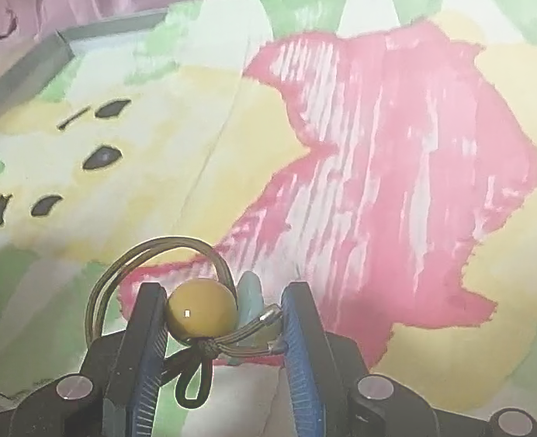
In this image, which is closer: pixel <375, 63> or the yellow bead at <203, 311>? the yellow bead at <203, 311>
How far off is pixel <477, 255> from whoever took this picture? 158 mm
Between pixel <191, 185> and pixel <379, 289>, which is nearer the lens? pixel <379, 289>
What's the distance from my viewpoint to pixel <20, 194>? 233 mm
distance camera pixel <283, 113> 233 mm
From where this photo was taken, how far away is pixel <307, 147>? 215 mm
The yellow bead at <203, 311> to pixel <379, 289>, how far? 69 mm
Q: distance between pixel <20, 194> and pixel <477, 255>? 222 mm
